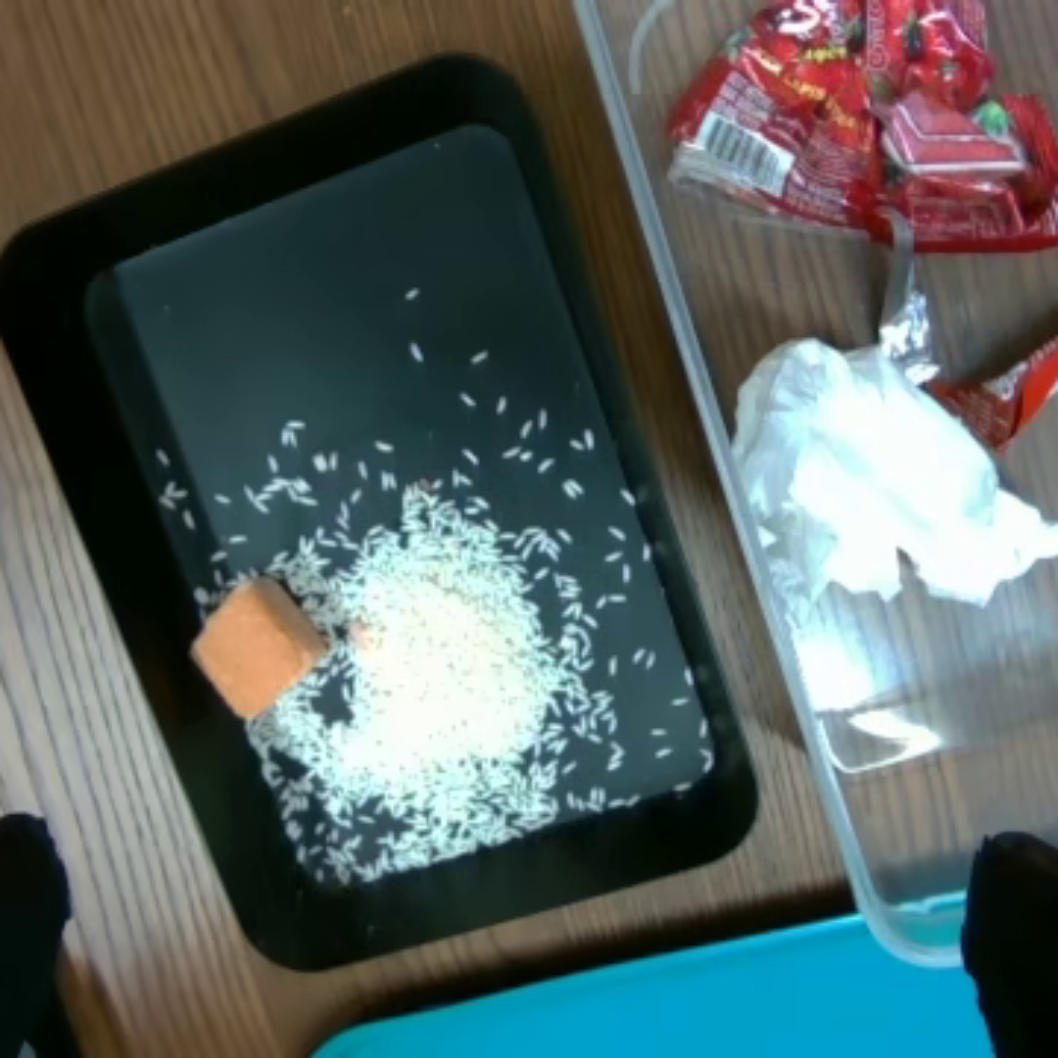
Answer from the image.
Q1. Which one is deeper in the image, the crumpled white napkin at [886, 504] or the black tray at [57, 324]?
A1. the black tray

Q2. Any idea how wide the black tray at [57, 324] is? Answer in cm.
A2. 19.0 cm

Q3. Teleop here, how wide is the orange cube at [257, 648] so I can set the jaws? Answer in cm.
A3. 4.1 cm

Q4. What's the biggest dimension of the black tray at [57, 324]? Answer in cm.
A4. 27.7 cm

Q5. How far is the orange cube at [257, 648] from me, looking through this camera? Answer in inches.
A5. 13.1 in

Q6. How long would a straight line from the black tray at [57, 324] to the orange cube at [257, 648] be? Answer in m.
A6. 0.133 m

